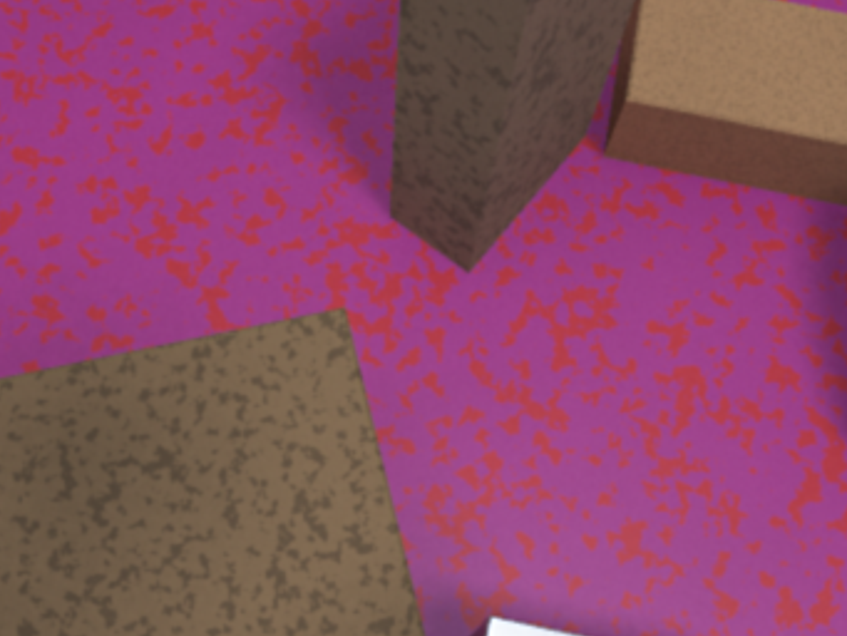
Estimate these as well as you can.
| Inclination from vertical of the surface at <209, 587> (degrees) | 90 |
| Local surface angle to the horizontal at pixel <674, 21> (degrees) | 0 |
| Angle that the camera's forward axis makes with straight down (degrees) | 23 |
